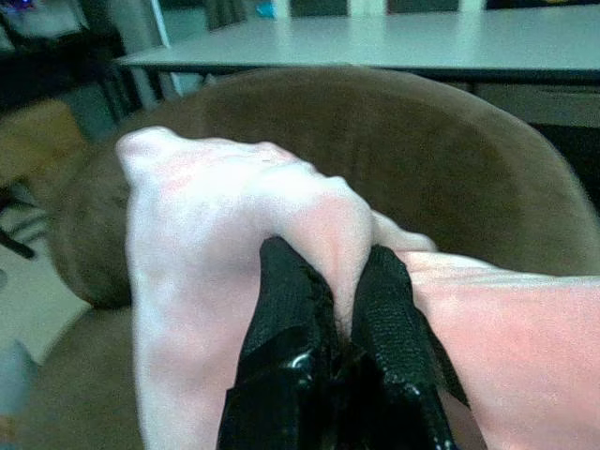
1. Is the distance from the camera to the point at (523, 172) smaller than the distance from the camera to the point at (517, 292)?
no
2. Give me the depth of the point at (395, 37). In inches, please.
34.6 inches, roughly.
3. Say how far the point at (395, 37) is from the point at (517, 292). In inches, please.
36.2 inches or so.
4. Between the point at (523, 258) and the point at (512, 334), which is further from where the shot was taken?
It's the point at (523, 258).
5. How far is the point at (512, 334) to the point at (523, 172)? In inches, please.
Straight line: 16.9 inches.
